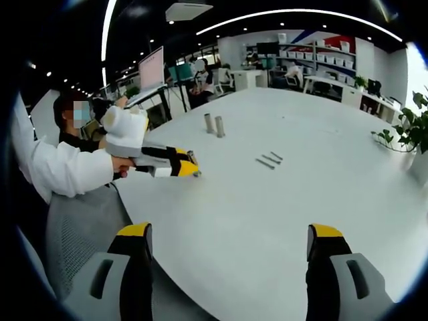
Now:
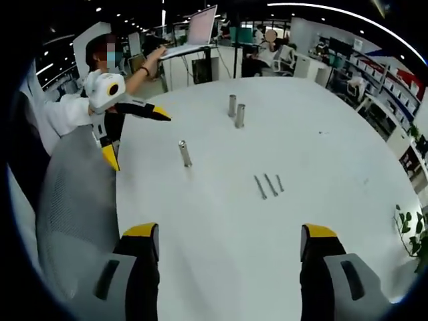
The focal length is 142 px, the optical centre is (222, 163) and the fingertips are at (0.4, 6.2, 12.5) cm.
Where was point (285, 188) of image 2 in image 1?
[283, 157]
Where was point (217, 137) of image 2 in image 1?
[208, 148]
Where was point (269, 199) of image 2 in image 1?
[276, 168]
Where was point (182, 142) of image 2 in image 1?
[190, 152]
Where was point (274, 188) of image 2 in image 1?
[275, 160]
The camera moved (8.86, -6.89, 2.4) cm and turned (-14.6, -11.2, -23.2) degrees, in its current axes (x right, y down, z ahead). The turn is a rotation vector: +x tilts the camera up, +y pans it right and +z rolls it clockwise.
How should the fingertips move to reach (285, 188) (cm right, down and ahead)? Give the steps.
Same point in image 1: (283, 157)
Lens distortion: small
Corrected for the turn = (283, 157) rotated by (14.6, 11.2, 23.2) degrees = (325, 152)
Parallax in x = 325 - 285 = 40 px
Pixels from centre = 325 - 222 = 103 px
Depth = (focal length * move right - pixels from centre * move ahead) / parallax = (142 * 8.86 - 103 * 2.4) / 40 = (1258.12 - 247.2) / 40 = 1010.92 / 40 = 25.3 cm
Right of the camera ≈ 12.2 cm
Down from the camera ≈ 4.8 cm
From the fingertips = (right, down, depth) - fingertips = (12.2, 4.8, 25.3) - (0.4, 6.2, 12.5) = (11.8, -1.4, 12.8) cm
Between the fingers? no
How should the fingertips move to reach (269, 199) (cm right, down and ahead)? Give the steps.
Same point in image 1: (276, 168)
Lens distortion: small
Corrected for the turn = (276, 168) rotated by (14.6, 11.2, 23.2) degrees = (311, 160)
Parallax in x = 311 - 269 = 42 px
Pixels from centre = 311 - 222 = 89 px
Depth = (focal length * move right - pixels from centre * move ahead) / parallax = (142 * 8.86 - 89 * 2.4) / 42 = (1258.12 - 213.6) / 42 = 1044.52 / 42 = 24.9 cm
Right of the camera ≈ 8.8 cm
Down from the camera ≈ 6.8 cm
From the fingertips = (right, down, depth) - fingertips = (8.8, 6.8, 24.9) - (0.4, 6.2, 12.5) = (8.4, 0.6, 12.4) cm
Between the fingers? no
